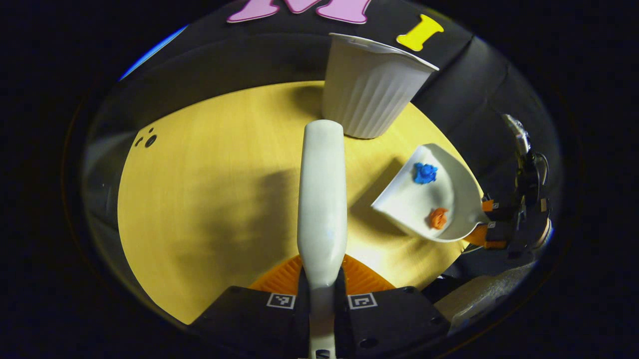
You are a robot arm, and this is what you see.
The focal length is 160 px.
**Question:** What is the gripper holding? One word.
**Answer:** Broom

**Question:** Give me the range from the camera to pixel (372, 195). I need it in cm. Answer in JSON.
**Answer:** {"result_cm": 24.2}

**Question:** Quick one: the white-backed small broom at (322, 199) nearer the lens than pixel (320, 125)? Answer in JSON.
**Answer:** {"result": true}

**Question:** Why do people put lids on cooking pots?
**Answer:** A lid keeps heat and steam in, so food cooks faster.

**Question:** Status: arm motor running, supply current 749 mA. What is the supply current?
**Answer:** The supply current is 749 mA.

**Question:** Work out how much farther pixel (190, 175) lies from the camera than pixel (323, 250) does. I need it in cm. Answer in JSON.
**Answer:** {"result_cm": 13.0}

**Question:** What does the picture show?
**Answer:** A gripper holds a white-backed broom over a round yellow table, with a white bin and a white dustpan holding blue and orange crumpled pieces nearby.

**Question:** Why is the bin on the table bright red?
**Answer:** The bin on the table is white, not red.

